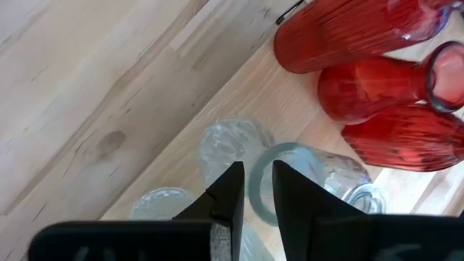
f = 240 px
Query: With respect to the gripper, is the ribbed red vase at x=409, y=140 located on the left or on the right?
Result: right
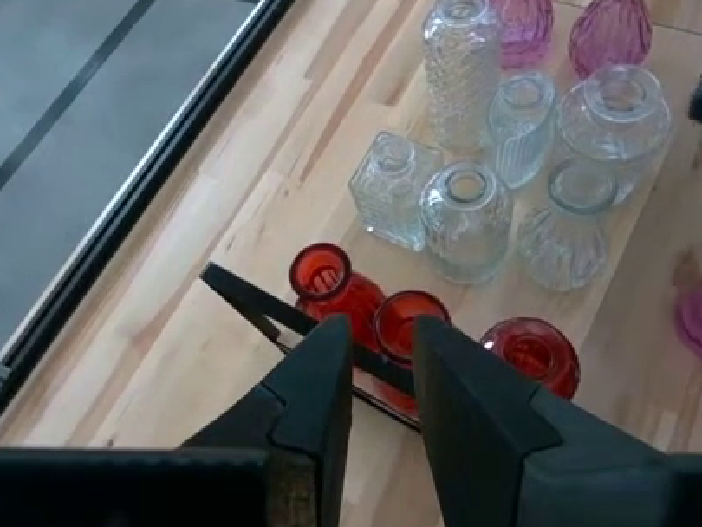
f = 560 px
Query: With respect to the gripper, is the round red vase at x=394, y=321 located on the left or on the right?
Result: right
